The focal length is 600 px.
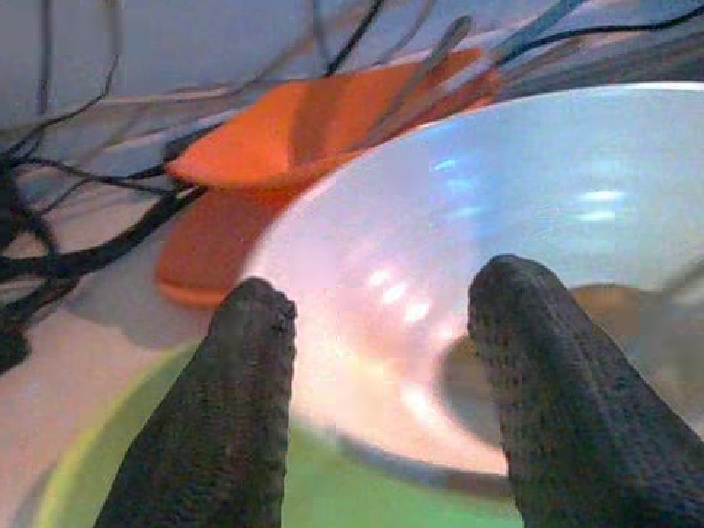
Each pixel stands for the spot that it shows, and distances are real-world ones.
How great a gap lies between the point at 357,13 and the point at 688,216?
1.263 feet

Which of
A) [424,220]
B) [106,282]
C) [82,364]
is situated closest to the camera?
[424,220]

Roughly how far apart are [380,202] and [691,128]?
96 mm

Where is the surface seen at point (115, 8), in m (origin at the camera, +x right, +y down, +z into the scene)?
(-0.193, -0.209, 0.476)

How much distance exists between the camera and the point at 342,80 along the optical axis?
422 mm

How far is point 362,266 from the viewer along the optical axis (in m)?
0.194

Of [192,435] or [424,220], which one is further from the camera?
[424,220]

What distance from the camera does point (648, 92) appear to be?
0.180m

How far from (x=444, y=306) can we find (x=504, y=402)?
0.341 feet

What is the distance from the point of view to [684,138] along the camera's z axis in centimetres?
17.5

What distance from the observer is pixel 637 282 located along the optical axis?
0.561 ft

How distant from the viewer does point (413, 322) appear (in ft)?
0.620

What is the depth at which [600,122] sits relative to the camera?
188 millimetres

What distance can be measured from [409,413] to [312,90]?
12.29 inches

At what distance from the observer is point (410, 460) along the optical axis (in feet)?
0.354

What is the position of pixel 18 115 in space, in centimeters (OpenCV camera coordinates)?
(-29.4, -13.1, 51.2)

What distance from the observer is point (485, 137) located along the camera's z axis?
20.3 cm

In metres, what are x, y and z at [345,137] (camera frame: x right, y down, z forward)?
(-0.005, -0.085, 0.400)

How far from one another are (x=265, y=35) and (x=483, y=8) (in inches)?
7.54

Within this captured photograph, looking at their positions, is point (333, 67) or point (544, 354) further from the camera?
point (333, 67)

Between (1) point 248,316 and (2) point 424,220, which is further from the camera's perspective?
(2) point 424,220

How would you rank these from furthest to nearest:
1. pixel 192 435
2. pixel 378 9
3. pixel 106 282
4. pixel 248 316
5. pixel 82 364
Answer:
pixel 378 9 > pixel 106 282 > pixel 82 364 > pixel 248 316 > pixel 192 435

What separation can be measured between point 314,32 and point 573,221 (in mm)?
368
